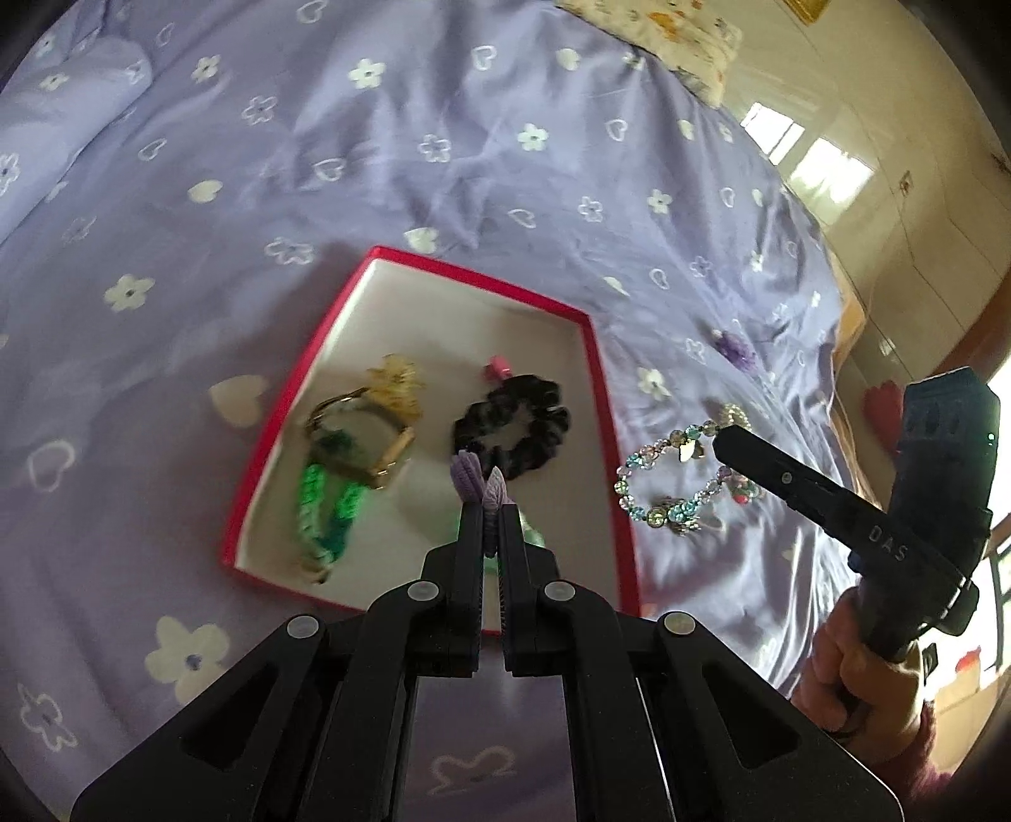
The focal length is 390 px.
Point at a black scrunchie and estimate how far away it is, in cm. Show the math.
Pixel: (542, 395)
Opposite edges: (487, 394), (541, 465)
Apparent size = √((541 − 487)² + (465 − 394)²) = 89 px
Actual size ≈ 5.8 cm
Distance from the camera = focal length × actual size ÷ apparent size = 390 × 5.8 ÷ 89 = 25.4 cm
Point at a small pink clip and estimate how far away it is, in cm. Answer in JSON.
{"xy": [496, 369], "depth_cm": 28.4}
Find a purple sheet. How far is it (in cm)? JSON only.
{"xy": [289, 138], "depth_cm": 32.7}
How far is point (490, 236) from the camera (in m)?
0.41
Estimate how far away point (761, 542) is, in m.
0.30
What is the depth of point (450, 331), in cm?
31.2
